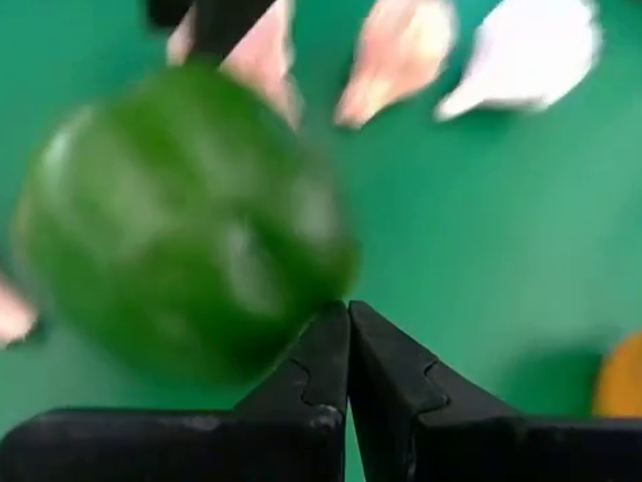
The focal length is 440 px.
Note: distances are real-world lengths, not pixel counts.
1. What distance is there between point 242,323 and point 110,219? Tell me briefly.
My estimate is 3.6 centimetres.
2. depth check: point 109,417 beyond point 475,204? Reply YES or NO.
NO
3. Figure out whether point 346,78 or point 242,323 is nearer the camera. Tell me briefly.
Point 242,323 is nearer the lens.
4. Tell me how far into the scene point 470,121 sits, measured from the camera. Tell me briefly.
It's 23.7 centimetres away.
5. Not the pixel distance, the real one: how far is point 475,204 from point 346,78? Tell me briefly.
Roughly 8.7 centimetres in a straight line.
